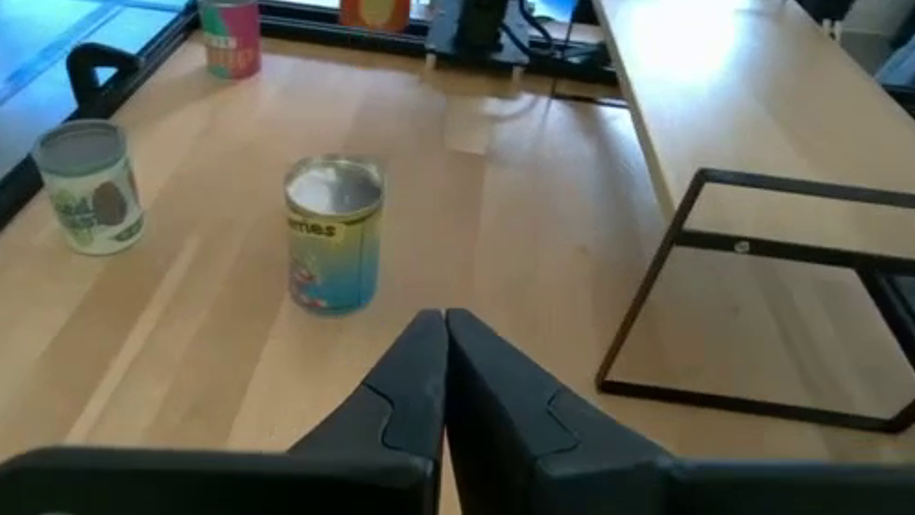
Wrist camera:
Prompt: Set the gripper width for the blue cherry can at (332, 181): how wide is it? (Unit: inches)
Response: 2.3 inches

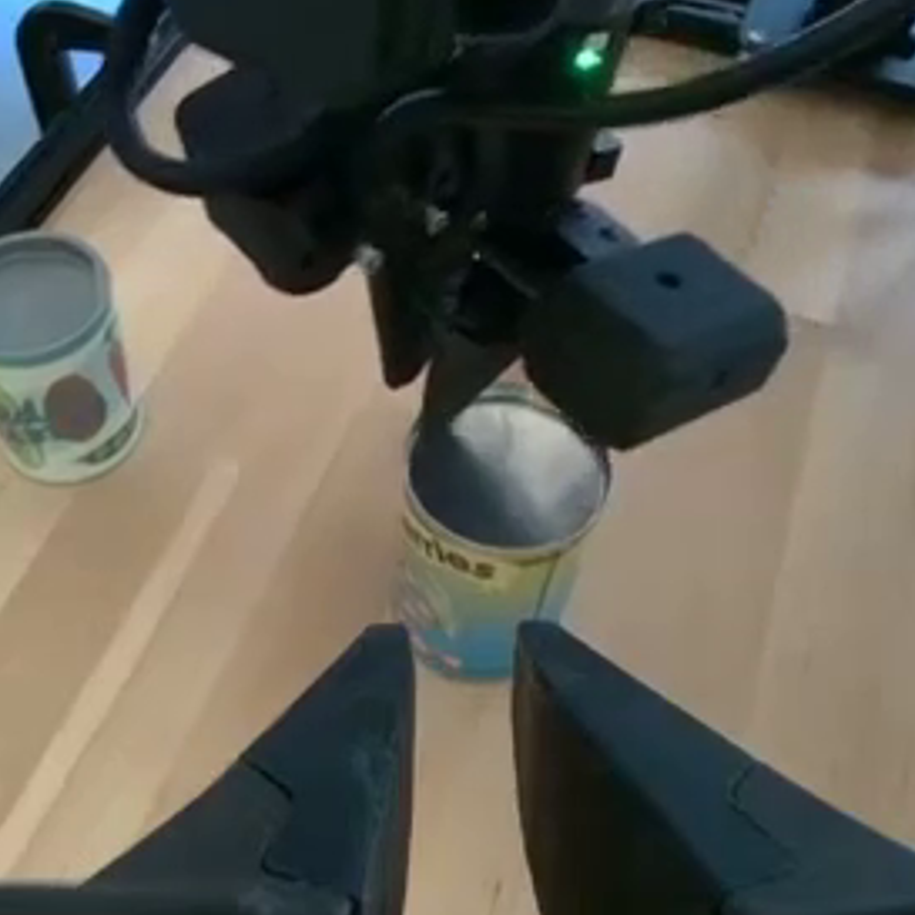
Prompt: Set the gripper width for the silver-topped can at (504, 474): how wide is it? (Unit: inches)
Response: 2.2 inches

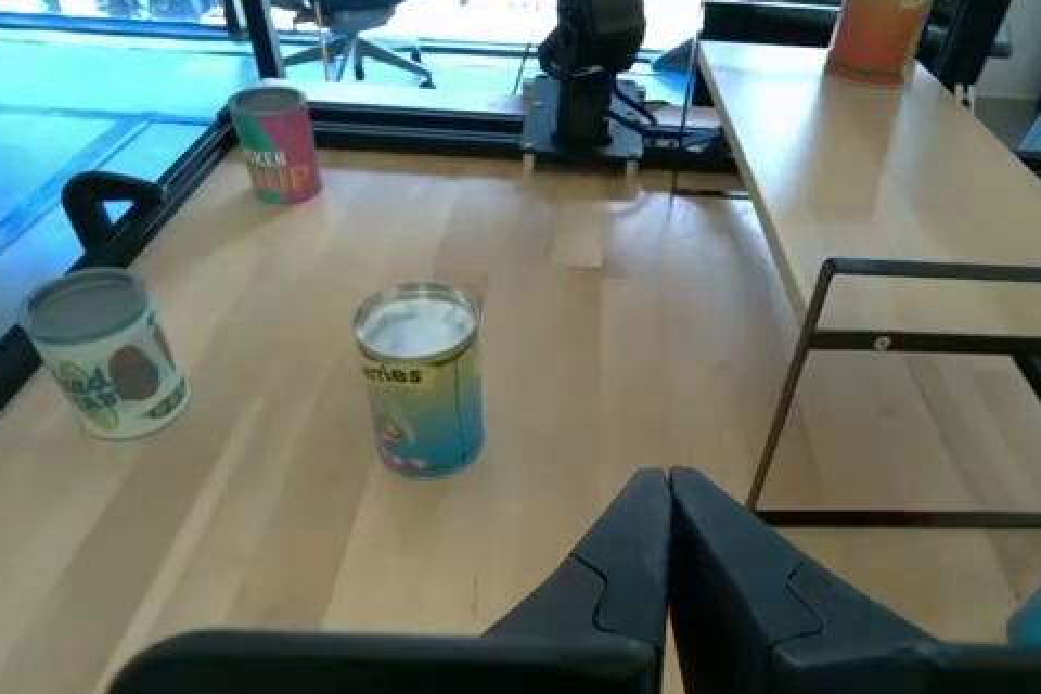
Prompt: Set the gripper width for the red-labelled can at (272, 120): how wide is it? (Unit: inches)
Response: 2.4 inches

